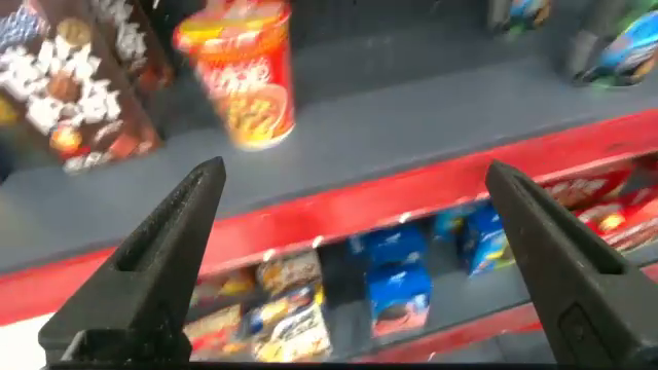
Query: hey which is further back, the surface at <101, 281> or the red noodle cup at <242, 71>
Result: the red noodle cup at <242, 71>
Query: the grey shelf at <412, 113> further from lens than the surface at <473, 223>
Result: no
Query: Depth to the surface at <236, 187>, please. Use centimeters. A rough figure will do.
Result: ~27 centimetres
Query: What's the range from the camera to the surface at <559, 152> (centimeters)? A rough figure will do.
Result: ~30 centimetres
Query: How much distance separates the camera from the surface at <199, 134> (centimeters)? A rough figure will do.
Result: ~33 centimetres
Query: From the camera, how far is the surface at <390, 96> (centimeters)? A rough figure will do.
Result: ~36 centimetres
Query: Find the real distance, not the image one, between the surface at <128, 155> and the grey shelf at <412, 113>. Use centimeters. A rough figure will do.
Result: ~27 centimetres
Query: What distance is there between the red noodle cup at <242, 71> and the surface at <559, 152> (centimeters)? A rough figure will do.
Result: ~28 centimetres
